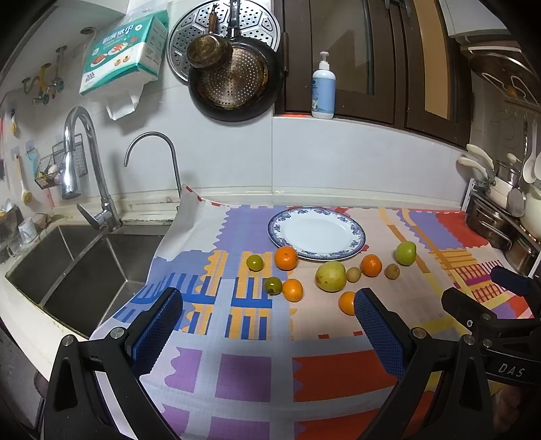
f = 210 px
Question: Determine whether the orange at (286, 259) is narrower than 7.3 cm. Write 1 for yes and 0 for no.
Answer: 1

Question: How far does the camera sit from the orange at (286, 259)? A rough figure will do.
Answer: about 35 cm

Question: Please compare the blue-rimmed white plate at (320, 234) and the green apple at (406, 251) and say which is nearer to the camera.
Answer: the green apple

